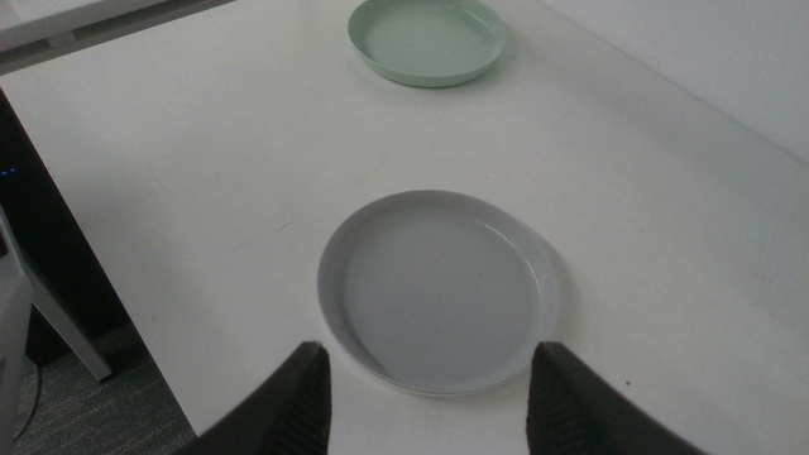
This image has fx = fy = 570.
In the wrist camera image, which vertical direction is the grey bowl at column 440, row 290 from the green bowl at column 427, row 39? Reply with down or up.
=> down
Is the width of the grey bowl at column 440, row 290 smaller than 0.3 metres? Return a boolean.
=> true
